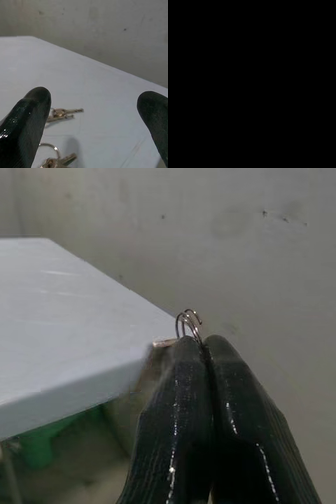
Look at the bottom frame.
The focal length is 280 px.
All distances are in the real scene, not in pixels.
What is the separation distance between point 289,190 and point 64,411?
378 millimetres

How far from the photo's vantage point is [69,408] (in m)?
0.271

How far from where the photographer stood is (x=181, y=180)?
1.756ft

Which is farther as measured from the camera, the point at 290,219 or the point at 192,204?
the point at 192,204

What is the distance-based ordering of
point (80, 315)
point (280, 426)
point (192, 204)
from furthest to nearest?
1. point (192, 204)
2. point (80, 315)
3. point (280, 426)

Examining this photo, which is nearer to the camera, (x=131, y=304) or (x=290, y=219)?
(x=290, y=219)

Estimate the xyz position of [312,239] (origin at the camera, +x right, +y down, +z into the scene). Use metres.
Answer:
(0.182, -0.123, 0.351)

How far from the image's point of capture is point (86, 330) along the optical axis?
1.235 ft

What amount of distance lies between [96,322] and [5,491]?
0.779 metres

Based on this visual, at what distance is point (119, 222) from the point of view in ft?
2.577

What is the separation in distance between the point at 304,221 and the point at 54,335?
350mm

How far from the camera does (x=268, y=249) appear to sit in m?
0.408

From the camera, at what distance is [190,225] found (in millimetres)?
544

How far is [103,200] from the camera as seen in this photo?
82.3cm

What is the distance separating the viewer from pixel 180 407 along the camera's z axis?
0.061m

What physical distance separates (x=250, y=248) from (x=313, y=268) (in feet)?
0.363

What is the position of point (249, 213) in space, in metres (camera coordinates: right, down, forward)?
(0.124, -0.187, 0.423)

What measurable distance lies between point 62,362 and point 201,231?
1.167 ft

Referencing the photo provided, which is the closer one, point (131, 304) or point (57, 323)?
point (57, 323)

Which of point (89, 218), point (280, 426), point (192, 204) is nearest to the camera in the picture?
point (280, 426)

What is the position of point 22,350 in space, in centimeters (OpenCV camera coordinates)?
(-16.4, 1.7, 32.1)

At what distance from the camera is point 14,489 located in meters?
0.773

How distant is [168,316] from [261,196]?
21.9 cm
